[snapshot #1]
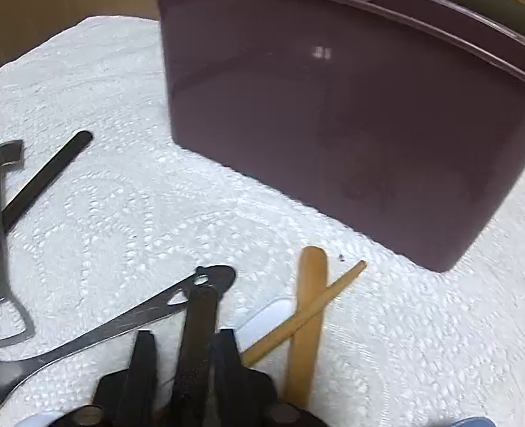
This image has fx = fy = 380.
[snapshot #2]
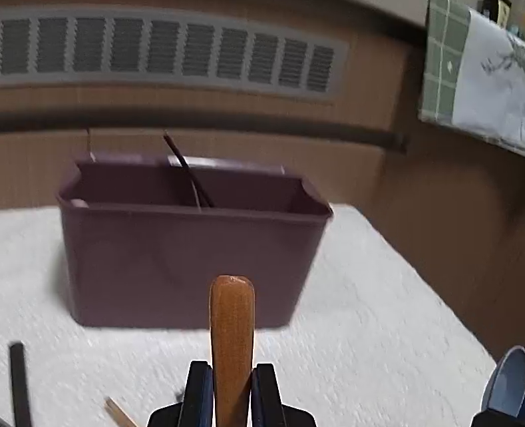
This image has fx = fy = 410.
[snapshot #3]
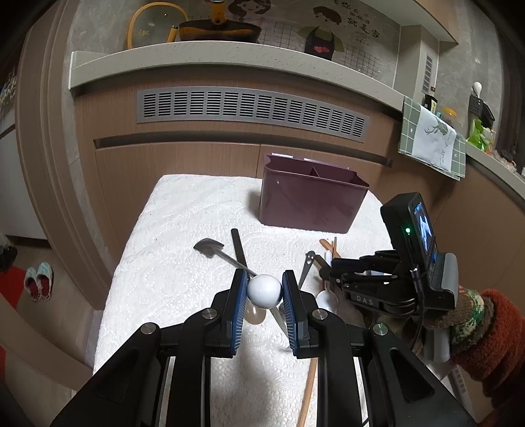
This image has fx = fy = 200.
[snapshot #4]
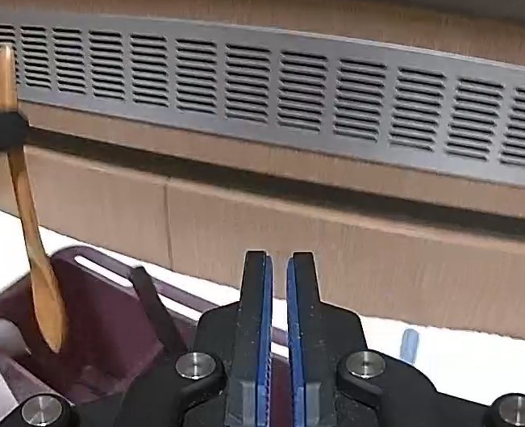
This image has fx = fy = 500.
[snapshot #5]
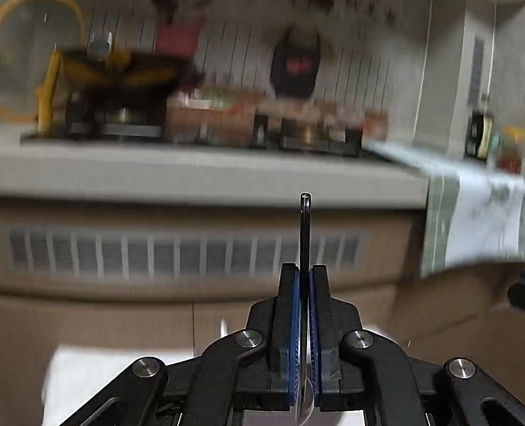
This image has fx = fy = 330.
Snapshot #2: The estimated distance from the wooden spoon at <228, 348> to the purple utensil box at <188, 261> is 175 mm.
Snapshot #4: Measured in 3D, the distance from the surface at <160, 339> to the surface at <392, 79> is 205 mm.
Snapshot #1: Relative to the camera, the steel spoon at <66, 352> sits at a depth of 123 mm.
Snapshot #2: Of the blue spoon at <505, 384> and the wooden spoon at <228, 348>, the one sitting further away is the blue spoon.
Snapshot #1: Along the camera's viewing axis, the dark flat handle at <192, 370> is 122 mm out.
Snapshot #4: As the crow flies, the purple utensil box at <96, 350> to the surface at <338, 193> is 205 mm.
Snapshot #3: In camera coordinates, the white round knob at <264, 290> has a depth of 105 mm.
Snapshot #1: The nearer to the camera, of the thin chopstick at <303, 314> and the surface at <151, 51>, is the thin chopstick at <303, 314>.
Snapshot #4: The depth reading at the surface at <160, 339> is 263 mm.
